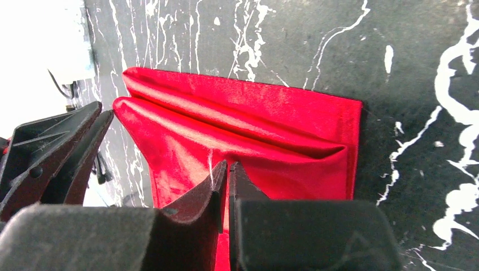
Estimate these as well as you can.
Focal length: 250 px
Question: How far does the hand need to go straight ahead to be even with the napkin at (x=249, y=130), in cm?
Answer: 2.0 centimetres

Question: To get my fingers lined up with the napkin at (x=249, y=130), which way and how far do I move sideways, in cm?
Answer: 1.4 centimetres right

